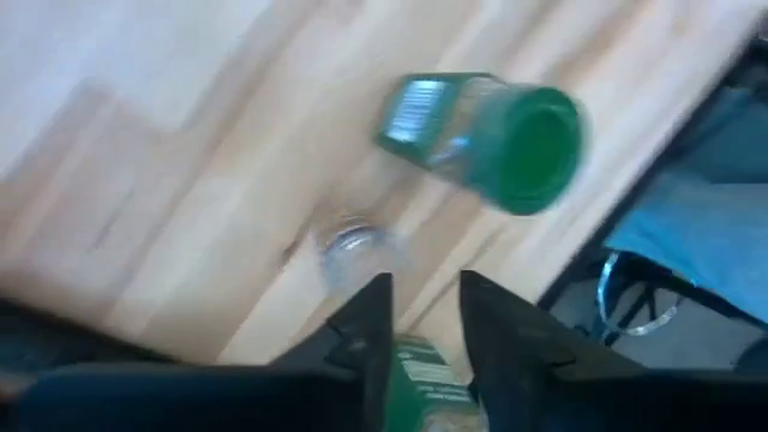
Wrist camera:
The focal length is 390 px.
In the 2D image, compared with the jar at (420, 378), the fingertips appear higher.
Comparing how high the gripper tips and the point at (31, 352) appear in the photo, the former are higher.
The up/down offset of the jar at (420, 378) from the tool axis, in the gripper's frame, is 4.6in down.
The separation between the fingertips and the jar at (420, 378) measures 5.9in.
